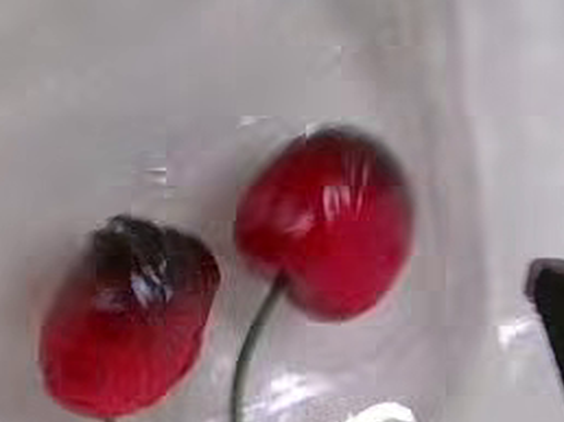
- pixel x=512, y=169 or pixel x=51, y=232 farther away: pixel x=512, y=169
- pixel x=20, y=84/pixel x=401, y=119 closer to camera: pixel x=20, y=84
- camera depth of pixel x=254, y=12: 143 millimetres
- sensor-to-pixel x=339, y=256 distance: 142 millimetres
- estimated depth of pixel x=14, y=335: 133 millimetres
